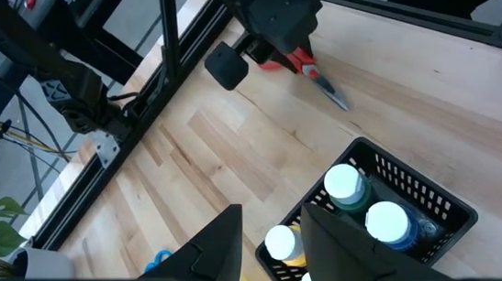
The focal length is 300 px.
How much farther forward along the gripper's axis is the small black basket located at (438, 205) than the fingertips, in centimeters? About 12.2 centimeters.
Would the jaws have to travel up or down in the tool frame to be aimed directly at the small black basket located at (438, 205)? Go down.
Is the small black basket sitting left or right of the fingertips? Hmm, right.
